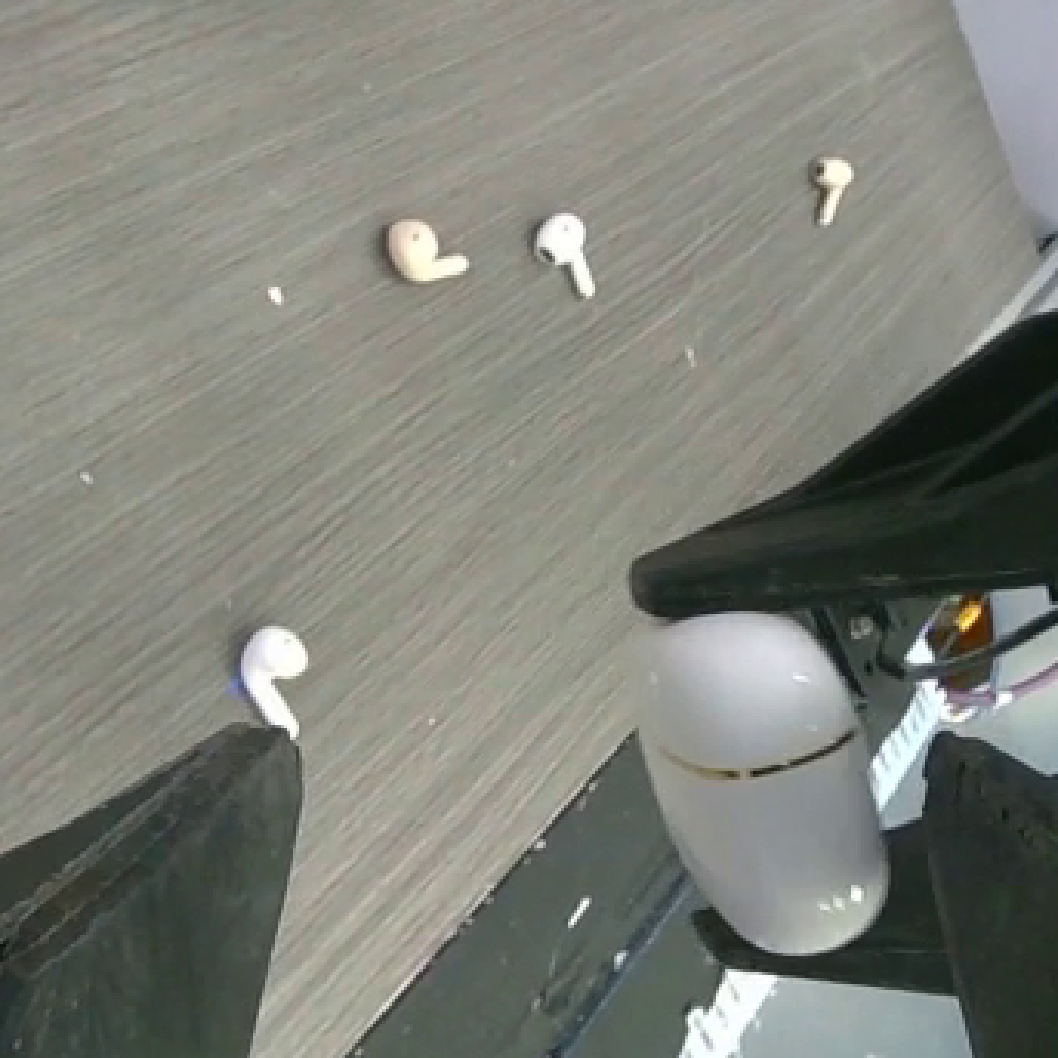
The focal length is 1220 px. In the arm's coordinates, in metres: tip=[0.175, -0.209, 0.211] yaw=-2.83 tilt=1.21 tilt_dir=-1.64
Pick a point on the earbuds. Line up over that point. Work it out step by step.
Earbuds: pixel (566, 245)
Going straight down, the gripper lands at: (607, 743)
Gap right in the image ≈ 0.166 m, after correcting for the viewing angle (in raw pixels, the point is left of the landing spot)
Gap up in the image ≈ 0.188 m
Image right, in the arm's axes = (cos(yaw), sin(yaw)) = (cos(-2.83), sin(-2.83)) = (-0.952, -0.307)
Image up, in the arm's axes = (-sin(yaw), cos(yaw)) = (0.307, -0.952)
Move = gap right · image right + gap up · image up = 0.166 · (-0.952, -0.307) + 0.188 · (0.307, -0.952) = (-0.100, -0.230) m
New position = tip + move = (0.175, -0.209) + (-0.100, -0.230) = (0.075, -0.439) m
Distance to move = √((-0.100)² + (-0.230)²) = 0.251 m
Lined up before the move (within 0.02 m)? 0.251 ≥ 0.02, so no
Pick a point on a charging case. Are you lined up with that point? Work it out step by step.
Charging case: pixel (757, 775)
Going straight down, the gripper lands at: (607, 743)
Gap right in the image ≈ 0.006 m
Gap up in the image ≈ -0.004 m
Image right, in the arm's axes = (cos(yaw), sin(yaw)) = (cos(-2.83), sin(-2.83)) = (-0.952, -0.307)
Image up, in the arm's axes = (-sin(yaw), cos(yaw)) = (0.307, -0.952)
Move = gap right · image right + gap up · image up = 0.006 · (-0.952, -0.307) + (-0.004) · (0.307, -0.952) = (-0.007, 0.002) m
New position = tip + move = (0.175, -0.209) + (-0.007, 0.002) = (0.168, -0.207) m
Distance to move = √((-0.007)² + 0.002²) = 0.007 m
Lined up (within 0.02 m)? 0.007 < 0.02, so yes
